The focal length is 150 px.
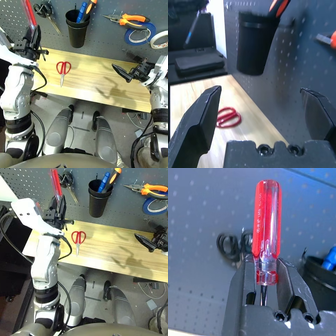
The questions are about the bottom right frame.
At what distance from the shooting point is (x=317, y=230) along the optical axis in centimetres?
24.3

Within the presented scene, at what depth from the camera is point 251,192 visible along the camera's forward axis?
0.226 metres

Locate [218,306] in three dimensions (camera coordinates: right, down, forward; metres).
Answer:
(-0.074, 0.121, 0.322)

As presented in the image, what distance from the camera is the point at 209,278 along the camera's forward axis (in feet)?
0.964

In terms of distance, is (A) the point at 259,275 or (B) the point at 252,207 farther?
(B) the point at 252,207

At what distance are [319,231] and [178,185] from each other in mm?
240

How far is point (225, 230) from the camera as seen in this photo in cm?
25.2

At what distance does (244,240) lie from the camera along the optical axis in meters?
0.225

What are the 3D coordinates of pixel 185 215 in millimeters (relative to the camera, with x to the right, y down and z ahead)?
(-111, -61, 246)

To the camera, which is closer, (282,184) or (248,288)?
(248,288)

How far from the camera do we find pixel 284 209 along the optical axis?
0.233 m

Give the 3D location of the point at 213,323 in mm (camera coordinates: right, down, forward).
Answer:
(-92, 171, 344)

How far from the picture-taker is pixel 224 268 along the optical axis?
0.928ft

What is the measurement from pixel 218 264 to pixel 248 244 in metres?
0.089

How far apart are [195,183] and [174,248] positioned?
124 millimetres

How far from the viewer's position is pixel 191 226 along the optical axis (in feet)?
0.830

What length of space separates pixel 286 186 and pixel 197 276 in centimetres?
23.2

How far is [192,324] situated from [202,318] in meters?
0.036

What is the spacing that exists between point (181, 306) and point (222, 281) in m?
0.121

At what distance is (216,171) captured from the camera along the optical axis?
0.713ft

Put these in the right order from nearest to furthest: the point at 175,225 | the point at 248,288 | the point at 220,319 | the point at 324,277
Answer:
the point at 248,288 → the point at 324,277 → the point at 175,225 → the point at 220,319

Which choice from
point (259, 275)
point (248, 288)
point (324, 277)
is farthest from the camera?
point (324, 277)

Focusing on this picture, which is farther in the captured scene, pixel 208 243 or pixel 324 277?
pixel 208 243
